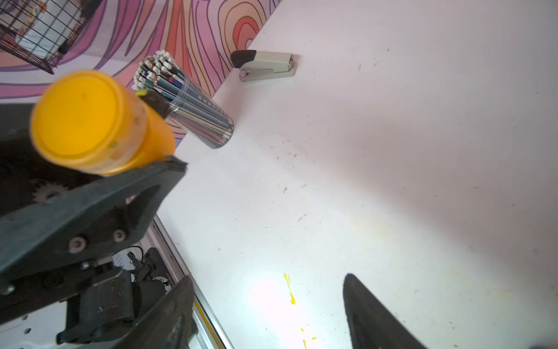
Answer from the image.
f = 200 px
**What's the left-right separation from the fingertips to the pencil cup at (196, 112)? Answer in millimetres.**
143 millimetres left, more or less.

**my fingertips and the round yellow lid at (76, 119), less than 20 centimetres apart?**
yes

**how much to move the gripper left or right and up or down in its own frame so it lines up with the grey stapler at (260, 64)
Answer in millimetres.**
The gripper should go 24 millimetres left and 97 millimetres up.

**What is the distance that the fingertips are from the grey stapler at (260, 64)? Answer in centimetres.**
It's 43.7 centimetres.

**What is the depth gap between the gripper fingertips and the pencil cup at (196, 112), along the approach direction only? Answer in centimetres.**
Approximately 32.0 centimetres.

